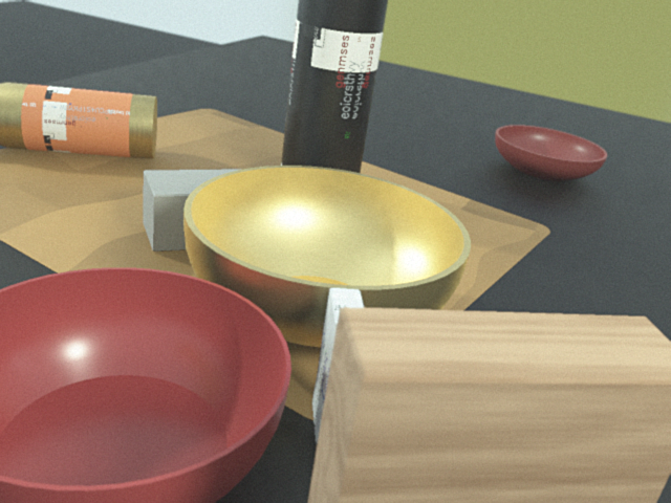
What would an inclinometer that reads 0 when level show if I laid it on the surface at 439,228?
85 degrees
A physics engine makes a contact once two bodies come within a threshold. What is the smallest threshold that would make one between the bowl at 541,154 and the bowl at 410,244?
8.6 inches
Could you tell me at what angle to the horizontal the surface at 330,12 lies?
90 degrees
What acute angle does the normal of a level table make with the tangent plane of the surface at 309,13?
0 degrees
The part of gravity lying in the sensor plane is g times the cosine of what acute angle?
27 degrees
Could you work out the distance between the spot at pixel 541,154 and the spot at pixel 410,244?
11.9 inches
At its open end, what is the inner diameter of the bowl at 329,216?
4.7 inches
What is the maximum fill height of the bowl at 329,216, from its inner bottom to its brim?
1.8 inches
